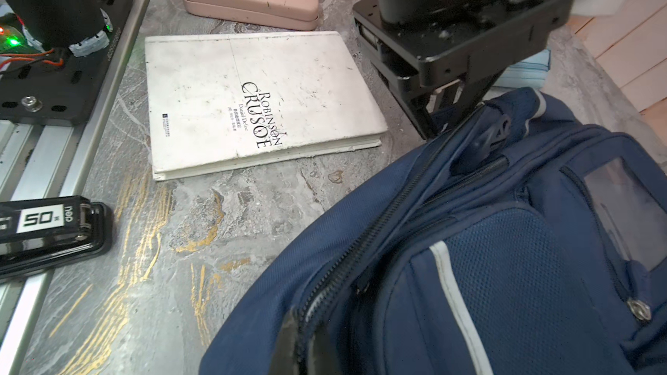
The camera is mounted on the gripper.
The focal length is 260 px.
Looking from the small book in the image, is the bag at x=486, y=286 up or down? Down.
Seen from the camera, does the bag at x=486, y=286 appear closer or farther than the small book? Closer.
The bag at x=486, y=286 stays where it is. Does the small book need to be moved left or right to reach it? Right.
